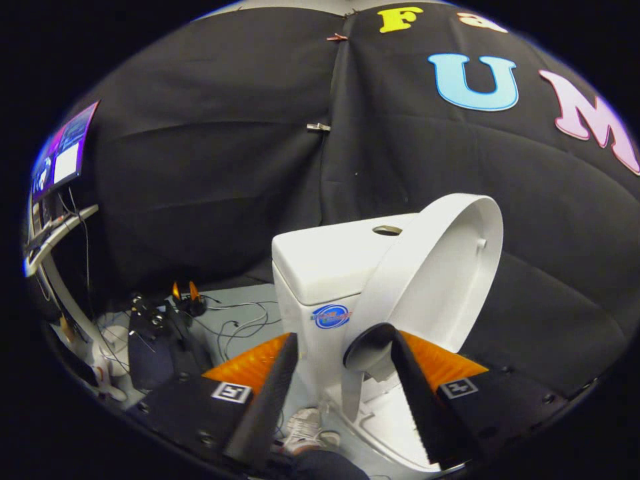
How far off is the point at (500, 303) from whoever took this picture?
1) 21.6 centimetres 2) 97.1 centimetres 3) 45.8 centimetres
3
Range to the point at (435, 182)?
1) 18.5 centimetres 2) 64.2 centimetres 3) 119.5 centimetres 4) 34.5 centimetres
2
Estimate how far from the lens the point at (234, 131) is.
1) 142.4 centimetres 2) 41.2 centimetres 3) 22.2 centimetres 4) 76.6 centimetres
4
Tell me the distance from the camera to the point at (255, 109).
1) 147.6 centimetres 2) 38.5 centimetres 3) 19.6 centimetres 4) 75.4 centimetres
4
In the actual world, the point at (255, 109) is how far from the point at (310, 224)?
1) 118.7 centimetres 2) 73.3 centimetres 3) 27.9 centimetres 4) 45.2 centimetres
2
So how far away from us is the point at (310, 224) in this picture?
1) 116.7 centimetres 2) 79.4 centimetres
1
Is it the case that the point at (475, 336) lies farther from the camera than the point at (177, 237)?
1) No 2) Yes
1
